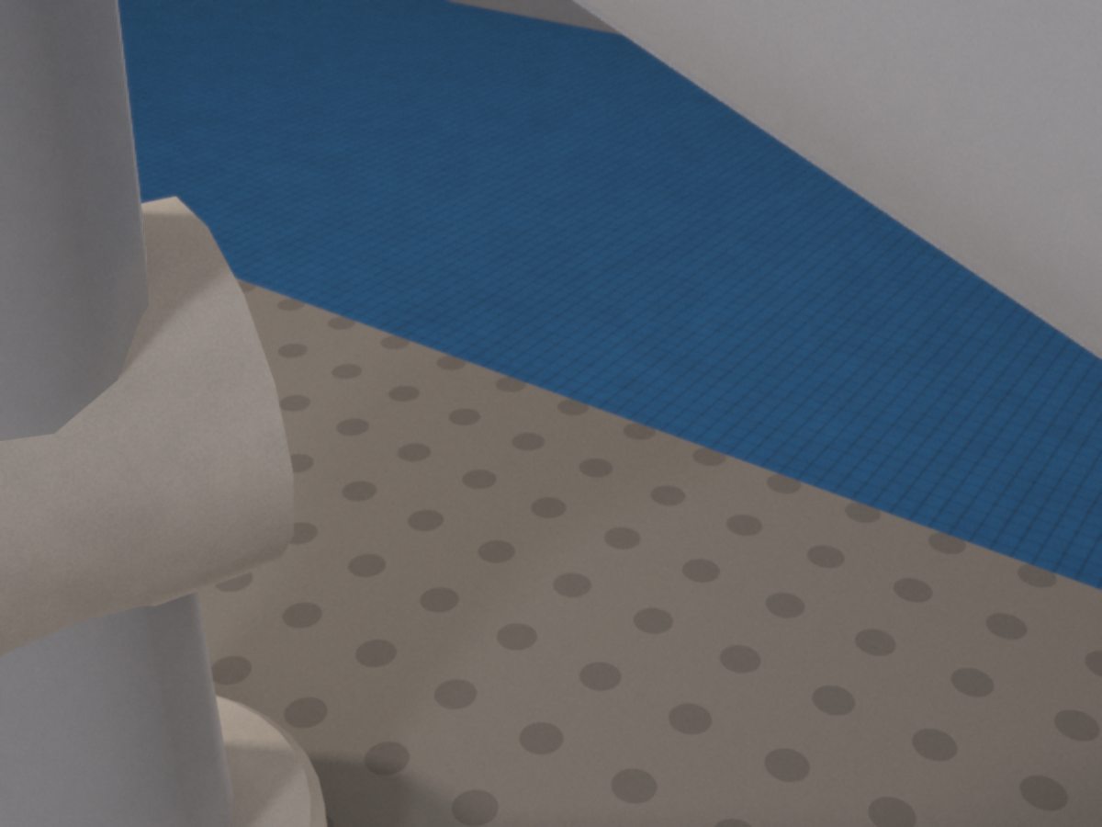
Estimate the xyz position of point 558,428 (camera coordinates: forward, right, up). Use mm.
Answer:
(671, 4, -8)

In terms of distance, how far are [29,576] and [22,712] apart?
0.052 m

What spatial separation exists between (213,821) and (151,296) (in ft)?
0.559

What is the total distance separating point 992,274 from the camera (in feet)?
0.507

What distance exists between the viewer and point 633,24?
158mm

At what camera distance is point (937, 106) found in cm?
13.7

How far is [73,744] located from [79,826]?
0.029 m

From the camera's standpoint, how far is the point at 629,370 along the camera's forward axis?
2.114m

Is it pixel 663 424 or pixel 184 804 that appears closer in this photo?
pixel 184 804

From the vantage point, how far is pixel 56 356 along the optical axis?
11.07 inches

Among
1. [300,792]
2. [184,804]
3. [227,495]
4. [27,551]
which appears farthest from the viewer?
[300,792]

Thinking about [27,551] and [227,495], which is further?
[227,495]

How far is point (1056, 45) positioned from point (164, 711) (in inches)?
11.67

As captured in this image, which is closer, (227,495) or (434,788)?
(227,495)

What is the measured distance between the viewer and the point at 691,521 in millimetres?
605

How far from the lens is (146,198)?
269.3 centimetres

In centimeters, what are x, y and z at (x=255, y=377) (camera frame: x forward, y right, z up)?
(31.3, -6.9, 0.9)

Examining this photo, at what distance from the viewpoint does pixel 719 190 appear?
2748 mm

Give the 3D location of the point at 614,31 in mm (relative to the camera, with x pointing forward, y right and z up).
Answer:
(3711, 178, 1064)

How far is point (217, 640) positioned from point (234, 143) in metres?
2.587

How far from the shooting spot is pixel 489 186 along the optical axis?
276.2 centimetres

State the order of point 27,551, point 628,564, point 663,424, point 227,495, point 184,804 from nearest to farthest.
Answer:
point 27,551 < point 227,495 < point 184,804 < point 628,564 < point 663,424

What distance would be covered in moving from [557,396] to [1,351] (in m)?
0.441
